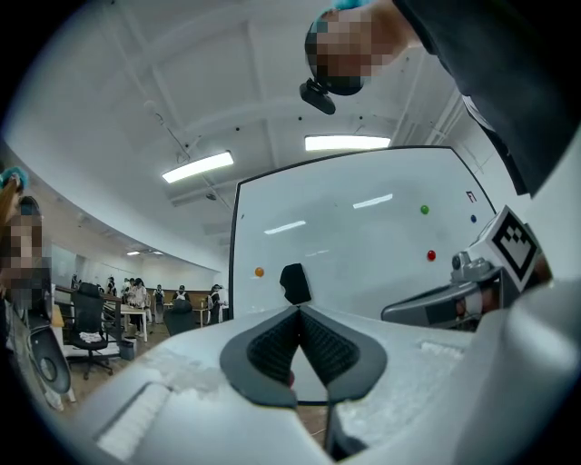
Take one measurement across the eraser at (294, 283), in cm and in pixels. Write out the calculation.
True span: about 6.7 cm
Opposite edges: (284, 287), (307, 280)
Span in pixels = sqrt((307 - 284)^2 + (287 - 280)^2) = 24 px
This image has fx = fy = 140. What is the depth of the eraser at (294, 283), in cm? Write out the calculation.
Distance = focal length * true span / span in pixels = 140 * 6.7 / 24 = 39.1 cm
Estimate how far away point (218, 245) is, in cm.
461.9
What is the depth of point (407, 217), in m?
0.364
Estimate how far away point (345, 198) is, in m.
0.445
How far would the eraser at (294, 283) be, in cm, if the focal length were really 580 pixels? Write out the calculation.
Distance = focal length * true span / span in pixels = 580 * 6.7 / 24 = 161.9 cm
